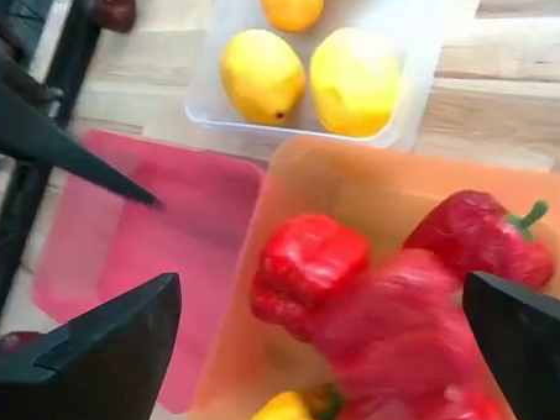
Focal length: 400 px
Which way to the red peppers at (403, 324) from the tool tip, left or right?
Right for the red peppers at (403, 324).
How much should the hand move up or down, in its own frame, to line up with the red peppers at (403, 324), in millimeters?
Move 56 millimeters down.
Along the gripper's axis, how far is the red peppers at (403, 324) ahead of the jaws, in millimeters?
64 millimeters ahead.
